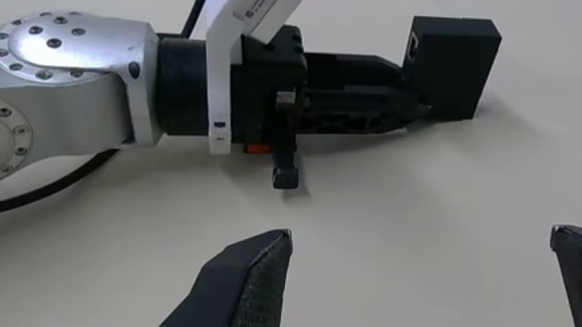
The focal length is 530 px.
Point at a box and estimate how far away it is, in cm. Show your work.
Pixel: (456, 65)
Edges: (437, 119), (459, 18)
Span in the image = √((459 - 437)² + (119 - 18)²) = 103 px
Real span ≈ 5.6 cm
Depth = focal length × real span / span in the image = 530 × 5.6 / 103 = 28.8 cm
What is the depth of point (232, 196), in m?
0.261
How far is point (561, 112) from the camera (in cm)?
31.3
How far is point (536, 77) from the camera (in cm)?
33.7
